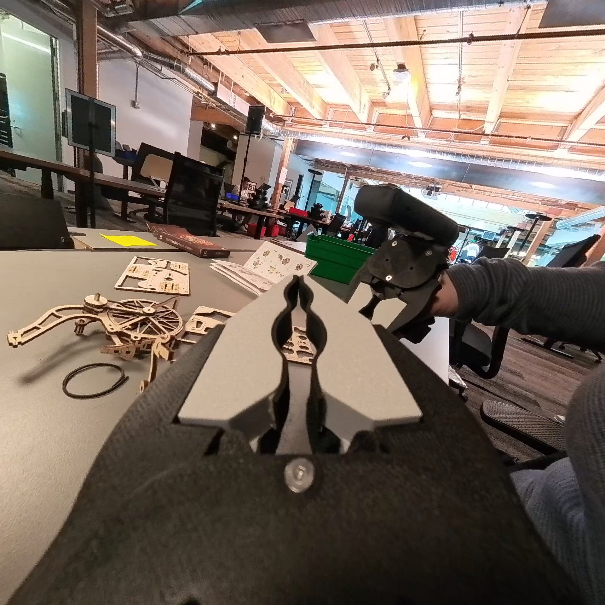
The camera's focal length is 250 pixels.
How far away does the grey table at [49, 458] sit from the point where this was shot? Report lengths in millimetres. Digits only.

136

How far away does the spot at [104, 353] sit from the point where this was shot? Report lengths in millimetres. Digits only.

219

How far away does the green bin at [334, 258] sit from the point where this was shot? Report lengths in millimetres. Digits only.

693

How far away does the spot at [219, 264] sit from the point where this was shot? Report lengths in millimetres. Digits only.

515

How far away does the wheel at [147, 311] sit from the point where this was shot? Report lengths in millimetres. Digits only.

257

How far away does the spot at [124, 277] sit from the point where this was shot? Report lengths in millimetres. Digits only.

368

